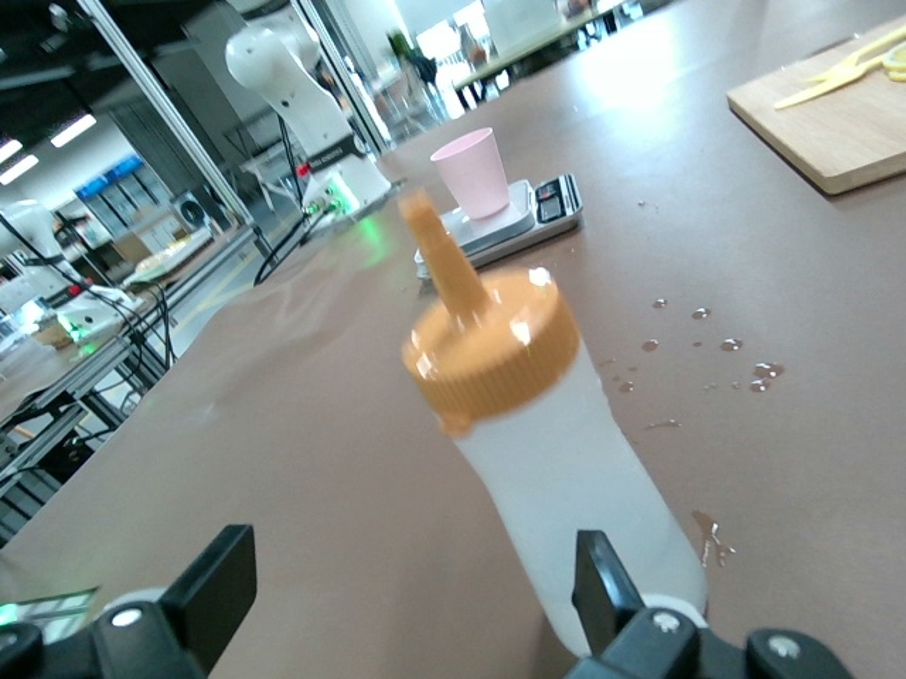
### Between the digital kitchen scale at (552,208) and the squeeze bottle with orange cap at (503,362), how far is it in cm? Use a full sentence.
The direct distance between the squeeze bottle with orange cap at (503,362) and the digital kitchen scale at (552,208) works out to 50.3 cm.

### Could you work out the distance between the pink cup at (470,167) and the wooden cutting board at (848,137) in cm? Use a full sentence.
The straight-line distance between the pink cup at (470,167) and the wooden cutting board at (848,137) is 34.4 cm.

